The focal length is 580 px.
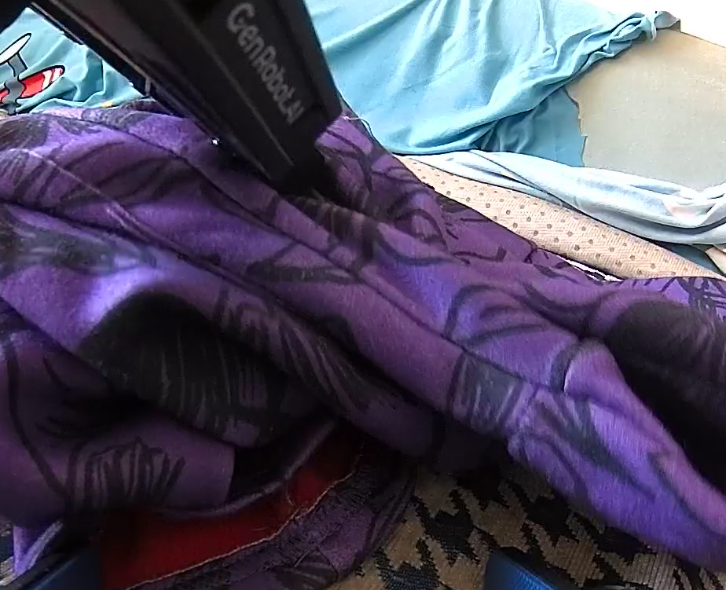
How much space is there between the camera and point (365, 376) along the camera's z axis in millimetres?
119

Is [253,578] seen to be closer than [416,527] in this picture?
Yes

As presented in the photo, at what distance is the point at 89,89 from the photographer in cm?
53.9

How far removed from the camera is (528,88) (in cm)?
35.2

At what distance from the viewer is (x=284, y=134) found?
95 millimetres

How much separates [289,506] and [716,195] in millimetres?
323

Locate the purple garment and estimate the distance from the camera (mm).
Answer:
(210, 309), 110 mm

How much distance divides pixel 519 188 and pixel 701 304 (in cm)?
18.8

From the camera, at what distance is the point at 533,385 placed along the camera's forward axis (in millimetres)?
114

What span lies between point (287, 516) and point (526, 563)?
0.06 m

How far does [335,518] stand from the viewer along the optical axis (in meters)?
0.14

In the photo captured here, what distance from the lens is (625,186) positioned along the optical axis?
0.34 m

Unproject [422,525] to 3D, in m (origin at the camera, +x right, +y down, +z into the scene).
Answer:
(0.018, 0.065, 0.158)

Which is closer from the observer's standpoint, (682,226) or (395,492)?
(395,492)

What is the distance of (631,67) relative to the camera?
1.114 feet

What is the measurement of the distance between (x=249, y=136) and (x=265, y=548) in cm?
9.3

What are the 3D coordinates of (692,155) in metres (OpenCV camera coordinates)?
(0.211, -0.099, 0.327)

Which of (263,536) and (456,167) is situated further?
(456,167)
